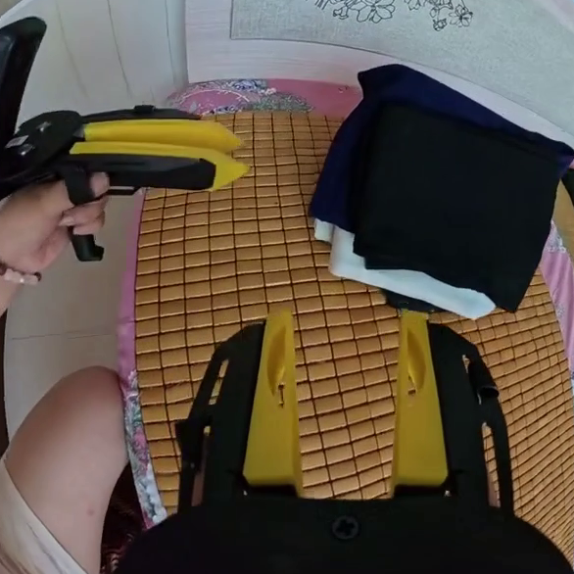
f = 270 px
Q1. For this image, determine the depth of the point at (527,499). (Unit: cm)
A1. 26.2 cm

Q2. What is the depth value of the point at (284,303) (cm)?
A2. 37.5 cm

Q3. Say the depth of the point at (320,540). (Unit: cm)
A3. 3.8 cm

Q4. What's the distance from my viewpoint to the point at (330,264) (cm)?
A4. 39.5 cm

Q5. Taking depth into account, what's the distance between the point at (465,321) and the point at (284,303) (cm)?
A5. 29.7 cm

Q6. Work out how far the point at (531,354) is from the camera's viewpoint. (Unit: cm)
A6. 37.0 cm

